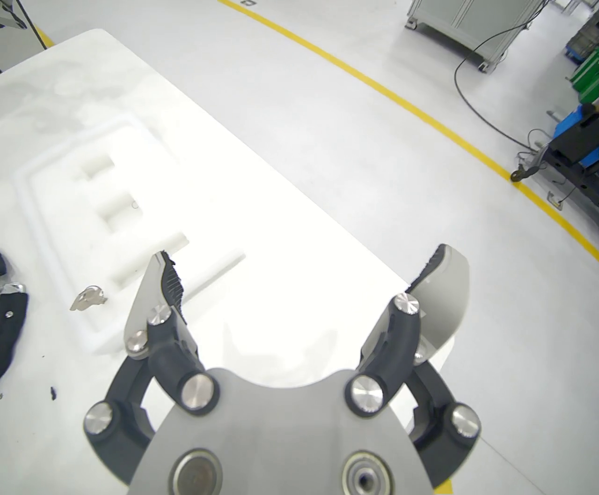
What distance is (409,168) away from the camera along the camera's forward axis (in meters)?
1.236

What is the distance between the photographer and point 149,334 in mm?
79

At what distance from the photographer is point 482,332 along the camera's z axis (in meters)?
0.911

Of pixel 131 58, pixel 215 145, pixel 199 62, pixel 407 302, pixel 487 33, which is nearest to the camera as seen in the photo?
pixel 407 302

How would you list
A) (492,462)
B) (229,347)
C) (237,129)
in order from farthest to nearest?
(237,129), (492,462), (229,347)

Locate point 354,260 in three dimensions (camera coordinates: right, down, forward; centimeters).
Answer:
(9.6, 3.1, 33.1)

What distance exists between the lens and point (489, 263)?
1055 millimetres

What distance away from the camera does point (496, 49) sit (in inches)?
67.98

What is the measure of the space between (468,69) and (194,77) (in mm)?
2369

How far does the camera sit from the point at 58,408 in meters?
0.233

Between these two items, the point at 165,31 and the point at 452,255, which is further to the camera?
the point at 165,31

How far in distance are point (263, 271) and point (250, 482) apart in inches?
10.68

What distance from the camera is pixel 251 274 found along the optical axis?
30.9 cm

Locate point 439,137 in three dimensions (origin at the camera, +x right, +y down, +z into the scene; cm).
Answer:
(97.6, -66.7, 138.9)

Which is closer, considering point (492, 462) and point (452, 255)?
point (452, 255)

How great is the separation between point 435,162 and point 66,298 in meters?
1.628

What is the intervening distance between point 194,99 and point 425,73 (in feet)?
5.871

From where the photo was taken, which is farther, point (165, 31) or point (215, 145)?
point (165, 31)

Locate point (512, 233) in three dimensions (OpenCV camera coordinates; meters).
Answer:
(1.241, -0.036, 1.153)

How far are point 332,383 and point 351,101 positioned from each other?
5.513ft

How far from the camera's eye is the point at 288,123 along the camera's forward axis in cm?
124.9

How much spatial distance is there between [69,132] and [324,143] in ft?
3.566

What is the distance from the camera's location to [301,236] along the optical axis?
0.338 metres
